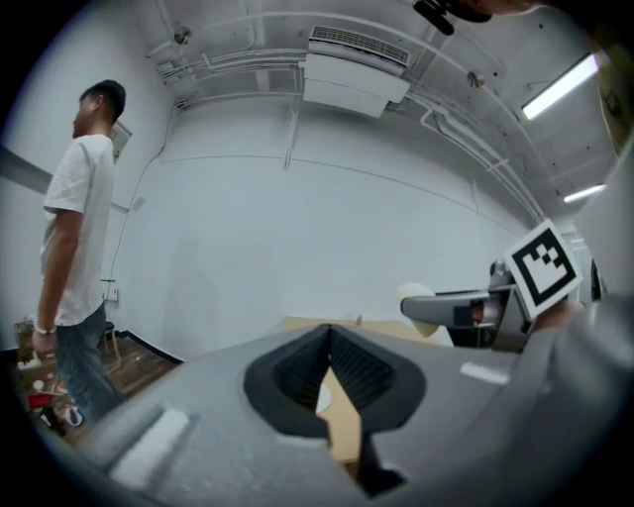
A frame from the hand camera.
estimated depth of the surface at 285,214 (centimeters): 111.9
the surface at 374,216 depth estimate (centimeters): 121.7
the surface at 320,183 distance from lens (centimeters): 118.2
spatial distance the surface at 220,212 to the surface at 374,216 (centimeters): 127.8
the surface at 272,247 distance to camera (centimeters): 108.0
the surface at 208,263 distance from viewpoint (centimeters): 99.6
